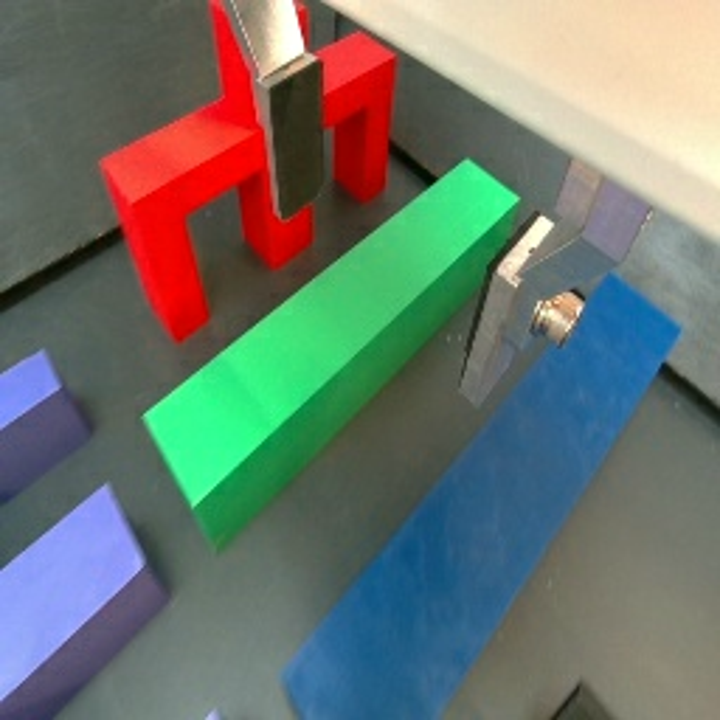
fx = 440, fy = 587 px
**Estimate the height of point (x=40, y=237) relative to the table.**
0.7 inches

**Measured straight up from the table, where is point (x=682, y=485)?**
0.0 inches

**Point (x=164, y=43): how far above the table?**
2.1 inches

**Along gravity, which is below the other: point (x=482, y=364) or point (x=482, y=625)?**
Point (x=482, y=625)

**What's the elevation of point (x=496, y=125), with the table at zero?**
1.4 inches

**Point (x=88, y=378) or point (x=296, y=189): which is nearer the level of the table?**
Point (x=88, y=378)

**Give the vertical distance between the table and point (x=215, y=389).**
1.4 inches

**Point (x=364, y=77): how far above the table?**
2.5 inches

